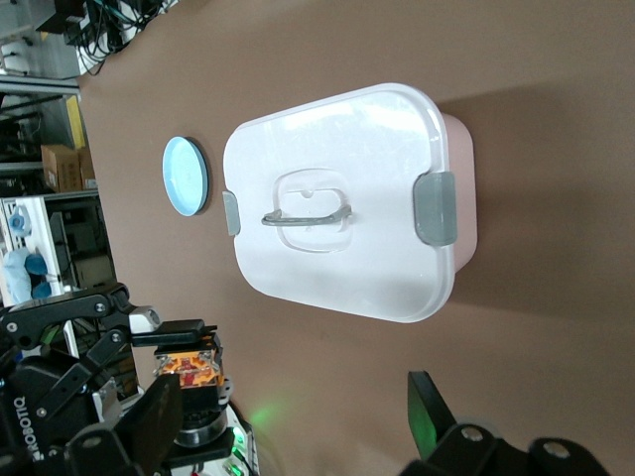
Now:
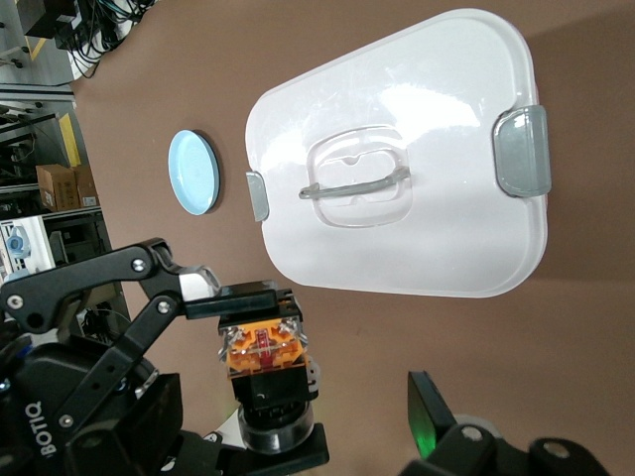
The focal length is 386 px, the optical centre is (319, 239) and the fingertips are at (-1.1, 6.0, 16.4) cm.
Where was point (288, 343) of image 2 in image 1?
[205, 369]
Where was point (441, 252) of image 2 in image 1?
[373, 281]
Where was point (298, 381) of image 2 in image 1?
[210, 396]
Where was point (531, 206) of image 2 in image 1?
[440, 253]
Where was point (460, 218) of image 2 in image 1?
[388, 255]
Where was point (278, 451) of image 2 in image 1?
[197, 445]
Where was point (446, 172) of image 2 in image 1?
[379, 215]
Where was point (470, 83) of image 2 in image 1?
[397, 146]
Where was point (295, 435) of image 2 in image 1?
[210, 434]
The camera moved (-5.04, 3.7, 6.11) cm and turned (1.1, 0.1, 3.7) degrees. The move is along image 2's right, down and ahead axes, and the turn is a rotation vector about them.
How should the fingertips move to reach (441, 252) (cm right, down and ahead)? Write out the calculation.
Same point in image 1: (373, 281)
Lens distortion: small
Corrected for the turn = (373, 281) rotated by (-1.1, -0.1, -3.7) degrees = (375, 285)
Parallax in x = 375 − 441 = -66 px
Pixels from centre = 375 − 319 = 56 px
Depth = (focal length × move right − pixels from centre × move ahead) / parallax = (386 × (-5.04) − 56 × 6.11) / (-66) = (-1945.44 − 342.16) / (-66) = -2287.6 / (-66) = 34.7 cm
Right of the camera = (x − centre x) × depth / focal length = (441 − 319) × 34.7 / 386 = 11.0 cm
Down from the camera = (y − centre y) × depth / focal length = (252 − 239) × 34.7 / 386 = 1.2 cm
From the fingertips = (right, down, depth) − fingertips = (11.0, 1.2, 34.7) − (-1.1, 6.0, 16.4) = (12.1, -4.8, 18.3) cm
Between the fingers? no
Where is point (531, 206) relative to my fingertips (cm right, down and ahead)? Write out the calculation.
Same point in image 1: (440, 253)
Lens distortion: small
Corrected for the turn = (440, 253) rotated by (-1.1, -0.1, -3.7) degrees = (440, 253)
Parallax in x = 440 − 531 = -91 px
Pixels from centre = 440 − 319 = 121 px
Depth = (focal length × move right − pixels from centre × move ahead) / parallax = (386 × (-5.04) − 121 × 6.11) / (-91) = (-1945.44 − 739.31) / (-91) = -2684.75 / (-91) = 29.5 cm
Right of the camera = (x − centre x) × depth / focal length = (531 − 319) × 29.5 / 386 = 16.2 cm
Down from the camera = (y − centre y) × depth / focal length = (206 − 239) × 29.5 / 386 = -2.5 cm
From the fingertips = (right, down, depth) − fingertips = (16.2, -2.5, 29.5) − (-1.1, 6.0, 16.4) = (17.3, -8.5, 13.1) cm
Between the fingers? no
